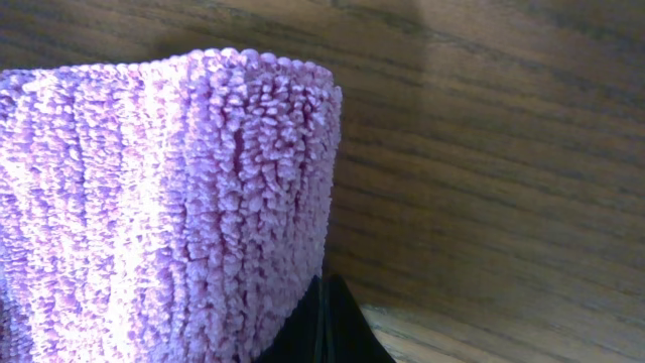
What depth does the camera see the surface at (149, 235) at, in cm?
8.0 centimetres
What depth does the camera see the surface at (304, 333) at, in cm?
6.2 centimetres
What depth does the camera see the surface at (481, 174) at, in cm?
8.9 centimetres
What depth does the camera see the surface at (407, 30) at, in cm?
8.8 centimetres
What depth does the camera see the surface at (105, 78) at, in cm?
8.4 centimetres
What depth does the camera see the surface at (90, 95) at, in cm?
8.4 centimetres
